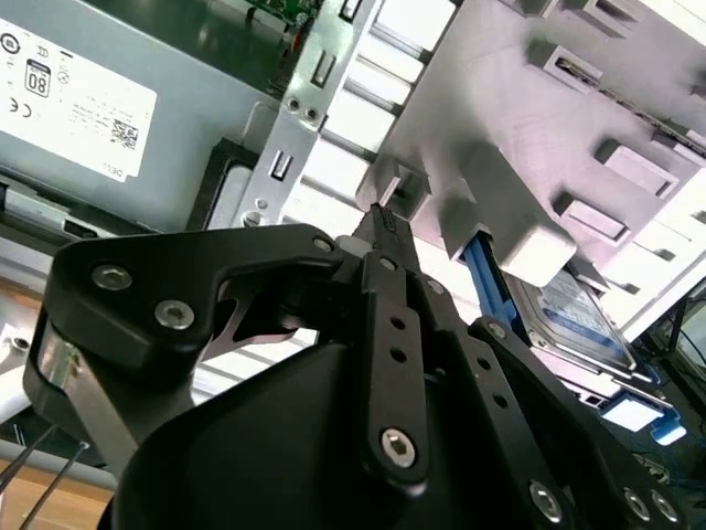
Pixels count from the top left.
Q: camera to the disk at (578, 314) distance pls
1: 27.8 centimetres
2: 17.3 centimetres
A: 1
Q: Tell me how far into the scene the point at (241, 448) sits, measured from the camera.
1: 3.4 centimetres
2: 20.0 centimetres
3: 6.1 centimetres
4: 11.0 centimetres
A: 3
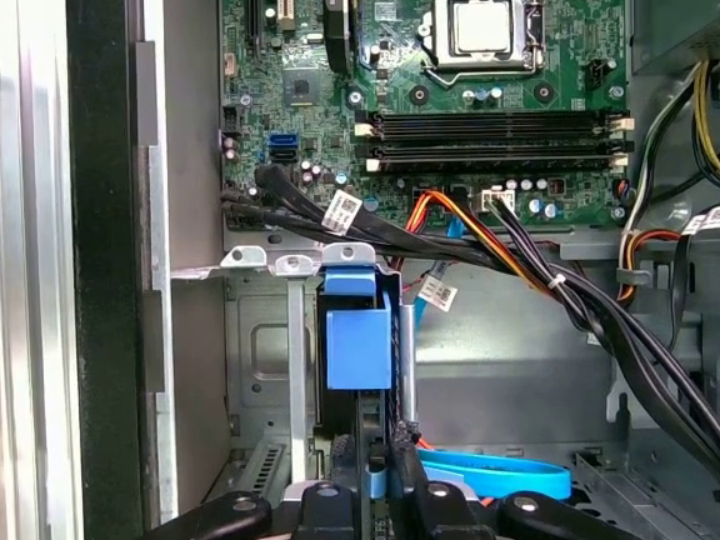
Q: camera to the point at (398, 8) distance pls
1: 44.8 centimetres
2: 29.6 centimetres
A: 2
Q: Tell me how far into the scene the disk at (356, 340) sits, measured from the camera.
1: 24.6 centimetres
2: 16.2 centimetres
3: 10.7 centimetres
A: 2
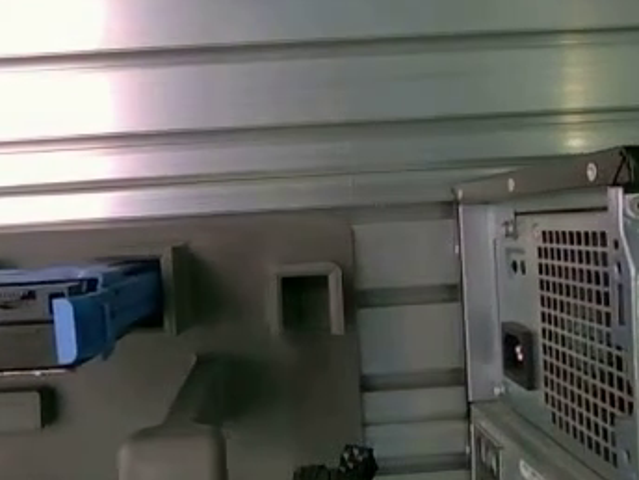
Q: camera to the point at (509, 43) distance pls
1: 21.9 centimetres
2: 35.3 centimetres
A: 2
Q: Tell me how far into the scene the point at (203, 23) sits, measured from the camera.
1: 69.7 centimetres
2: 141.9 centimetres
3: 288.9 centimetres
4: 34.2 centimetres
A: 4
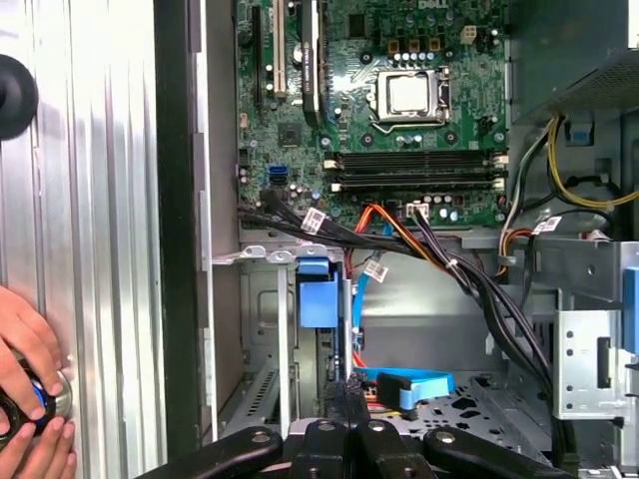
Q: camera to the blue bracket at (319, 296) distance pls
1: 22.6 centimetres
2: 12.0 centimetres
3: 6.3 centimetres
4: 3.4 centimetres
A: 1
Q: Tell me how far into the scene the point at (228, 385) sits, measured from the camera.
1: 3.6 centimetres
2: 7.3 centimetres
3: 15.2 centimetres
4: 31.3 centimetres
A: 4
